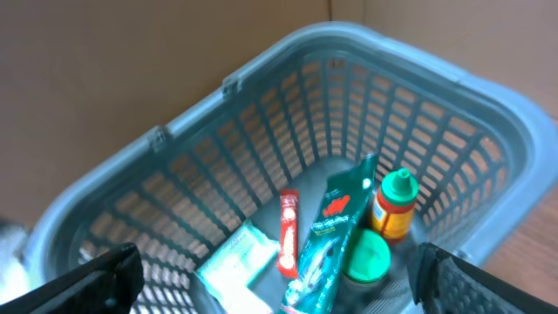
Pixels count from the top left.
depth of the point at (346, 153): 52 centimeters
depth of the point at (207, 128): 34 centimeters
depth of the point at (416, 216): 45 centimeters
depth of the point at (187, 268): 46 centimeters
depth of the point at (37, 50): 28 centimeters
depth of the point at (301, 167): 51 centimeters
